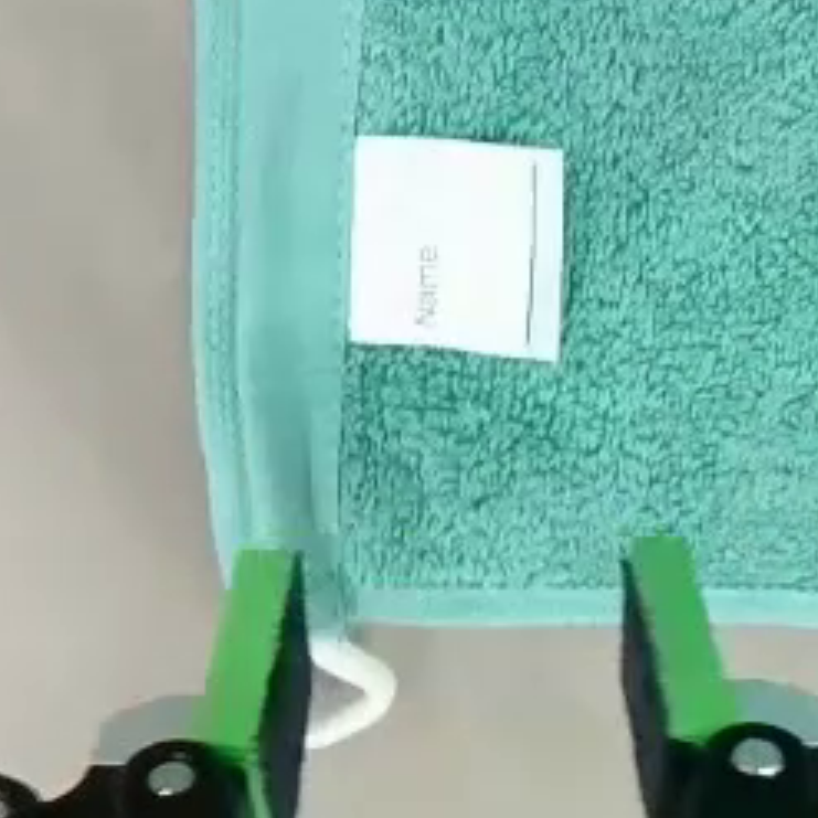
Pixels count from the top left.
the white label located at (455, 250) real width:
3.2 cm
